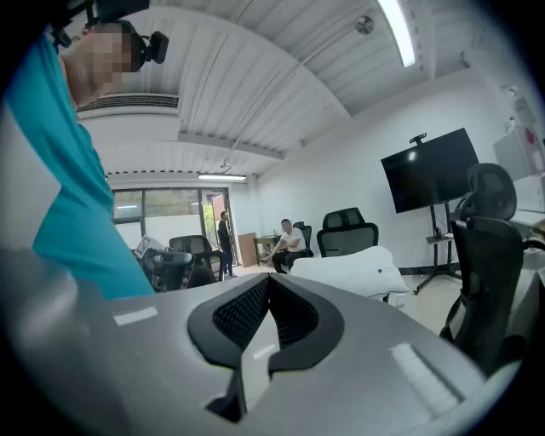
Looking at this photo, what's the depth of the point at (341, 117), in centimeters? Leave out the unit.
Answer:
184.4
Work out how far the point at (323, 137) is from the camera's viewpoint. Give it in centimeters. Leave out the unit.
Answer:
224.1
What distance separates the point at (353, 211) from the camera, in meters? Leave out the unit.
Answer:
0.917
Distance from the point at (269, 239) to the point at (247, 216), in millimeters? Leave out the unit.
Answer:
1260
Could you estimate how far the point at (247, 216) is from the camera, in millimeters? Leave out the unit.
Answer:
4098
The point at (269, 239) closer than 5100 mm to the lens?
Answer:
yes
